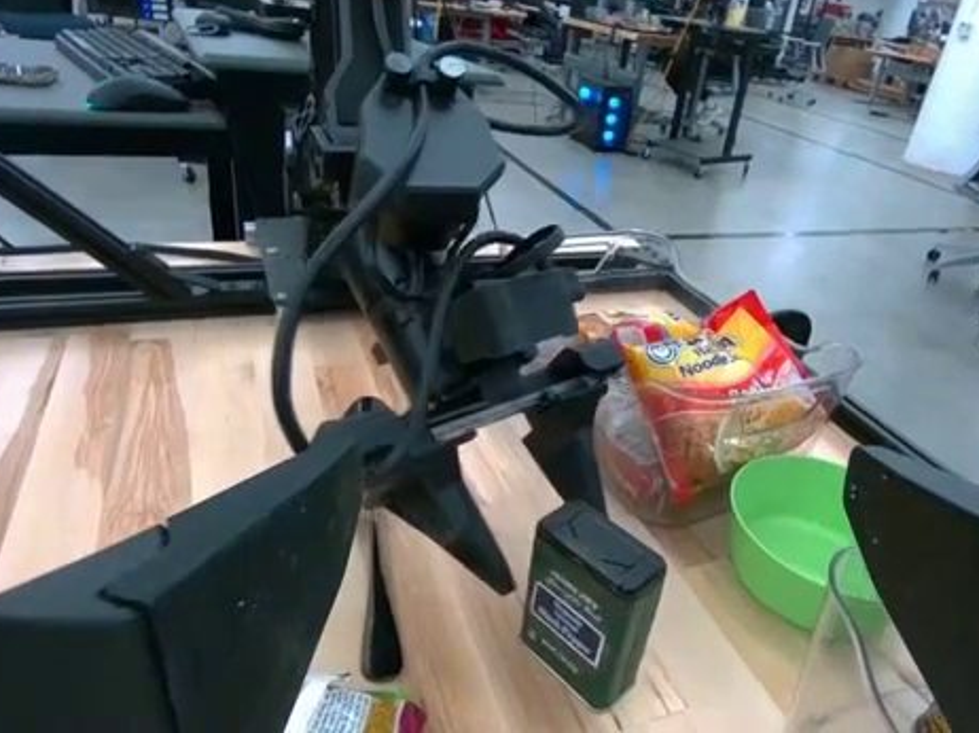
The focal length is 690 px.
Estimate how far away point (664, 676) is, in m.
0.347
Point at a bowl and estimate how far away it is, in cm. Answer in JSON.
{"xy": [797, 541], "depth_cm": 44.2}
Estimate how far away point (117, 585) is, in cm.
6.3
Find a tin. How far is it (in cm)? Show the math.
Location: (590, 602)
Opposite edges: (529, 590), (652, 621)
Size in pixels = √((652 − 529)² + (621 − 590)²) = 127 px
Real size ≈ 6.0 cm
Depth = focal length × real size / size in pixels = 690 × 6.0 / 127 = 32.6 cm
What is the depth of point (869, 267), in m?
3.712
